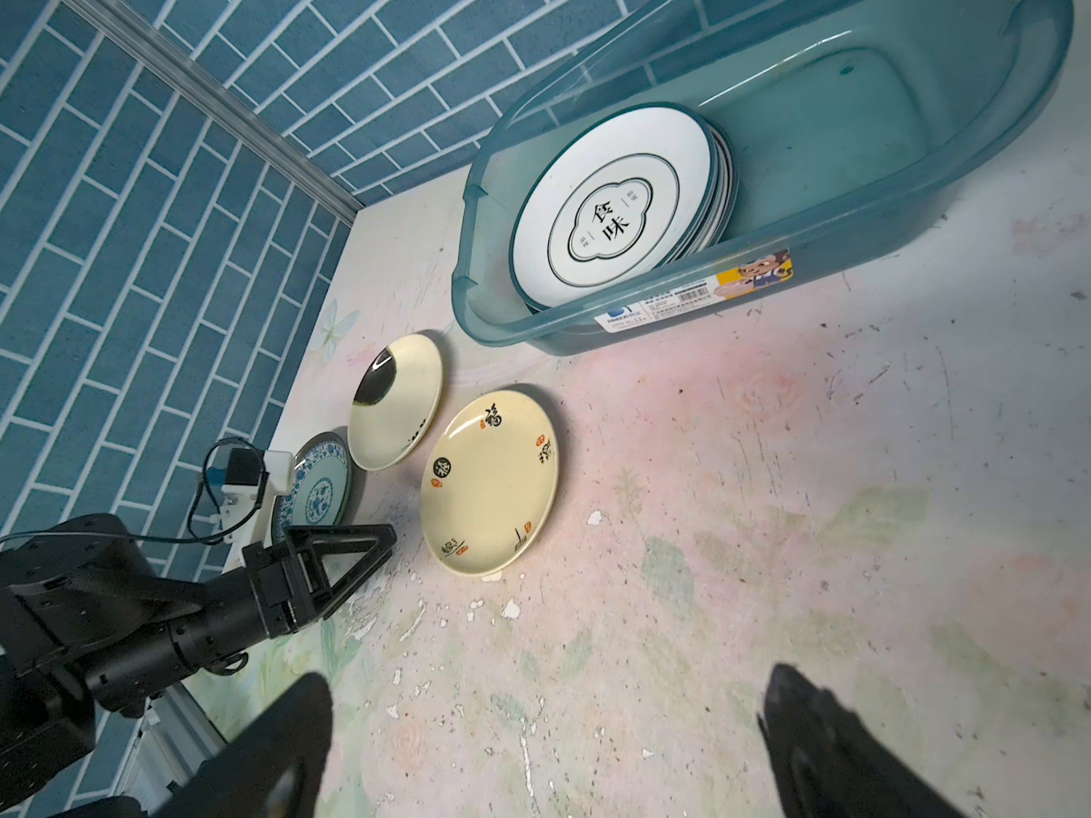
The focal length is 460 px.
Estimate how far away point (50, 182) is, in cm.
54.4
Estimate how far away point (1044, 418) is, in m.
0.22
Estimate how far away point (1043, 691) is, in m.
0.20
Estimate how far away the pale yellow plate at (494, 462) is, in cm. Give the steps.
Physical span ≈ 15.4 cm
Edges: (447, 567), (531, 399)
Span in the image = √((531 − 447)² + (567 − 399)²) = 188 px
Distance from the camera = focal length × physical span ÷ span in the image = 460 × 15.4 ÷ 188 = 37.7 cm
